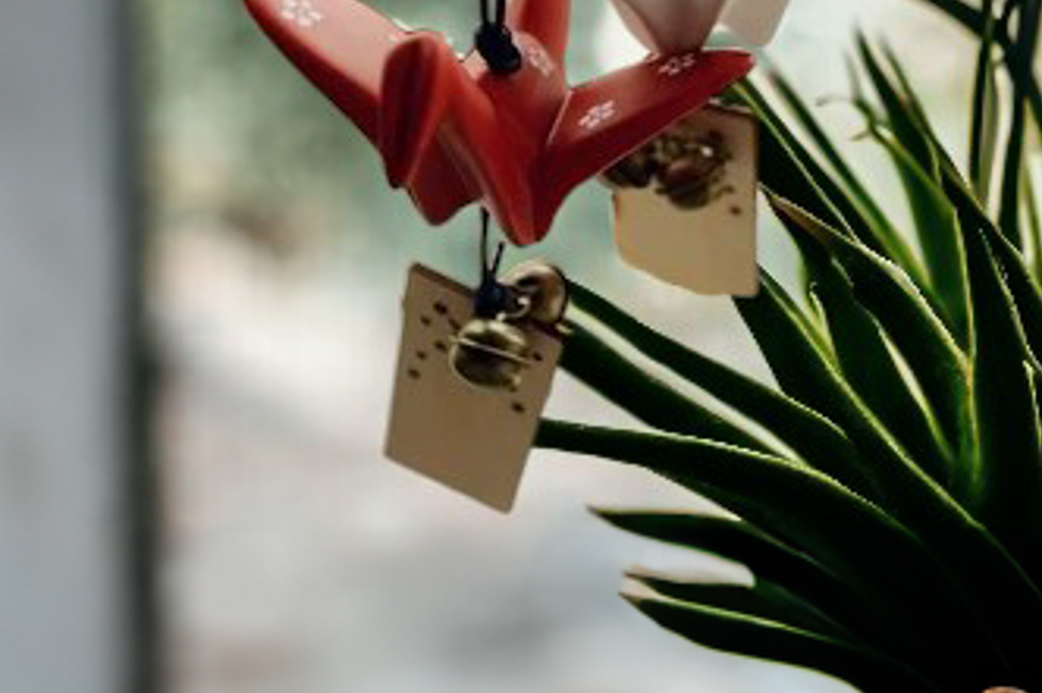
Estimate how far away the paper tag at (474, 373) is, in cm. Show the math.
Edge pixels: (530, 274), (500, 513)
Actual size ~ 3.1 cm
Apparent size = sqrt((530 - 500)**2 + (513 - 274)**2) = 241 px
Focal length ~ 3270 px
Distance from the camera = focal length * actual size / apparent size = 3270 * 3.1 / 241 = 42.1 cm
